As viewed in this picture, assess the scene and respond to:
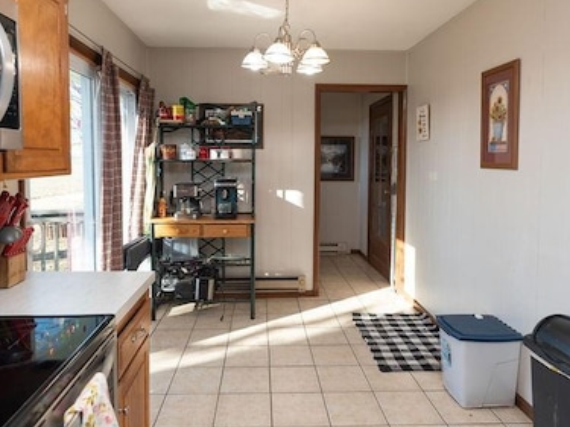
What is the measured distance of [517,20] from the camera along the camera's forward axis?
90.9 inches

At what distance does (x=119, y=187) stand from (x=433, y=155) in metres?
2.50

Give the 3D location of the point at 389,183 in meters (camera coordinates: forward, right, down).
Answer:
(4.83, 1.20, -0.37)

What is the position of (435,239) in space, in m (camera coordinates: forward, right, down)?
(3.53, 1.24, 0.20)

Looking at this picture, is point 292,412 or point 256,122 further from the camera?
point 256,122

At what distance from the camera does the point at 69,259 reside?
2572mm

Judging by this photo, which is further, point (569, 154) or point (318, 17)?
point (318, 17)

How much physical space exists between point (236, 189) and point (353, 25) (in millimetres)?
1722

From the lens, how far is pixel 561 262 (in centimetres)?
206

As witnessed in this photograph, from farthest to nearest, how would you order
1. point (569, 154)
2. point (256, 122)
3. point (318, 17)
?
point (256, 122)
point (318, 17)
point (569, 154)

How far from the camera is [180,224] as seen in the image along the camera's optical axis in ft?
11.8

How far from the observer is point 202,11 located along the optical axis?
2.88 m

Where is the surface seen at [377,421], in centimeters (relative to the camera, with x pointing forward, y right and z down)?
(232, 48, 107)

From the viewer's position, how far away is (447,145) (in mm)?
3258

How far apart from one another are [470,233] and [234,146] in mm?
2151

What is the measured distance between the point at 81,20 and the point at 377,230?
4012 millimetres

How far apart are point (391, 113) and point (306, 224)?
169cm

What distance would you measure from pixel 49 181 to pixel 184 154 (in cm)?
154

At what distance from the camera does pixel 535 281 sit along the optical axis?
226 centimetres

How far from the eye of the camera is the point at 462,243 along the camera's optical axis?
306 centimetres

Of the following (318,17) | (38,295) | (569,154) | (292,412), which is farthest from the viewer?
(318,17)

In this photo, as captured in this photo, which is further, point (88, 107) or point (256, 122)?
point (256, 122)

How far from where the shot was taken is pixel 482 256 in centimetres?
278
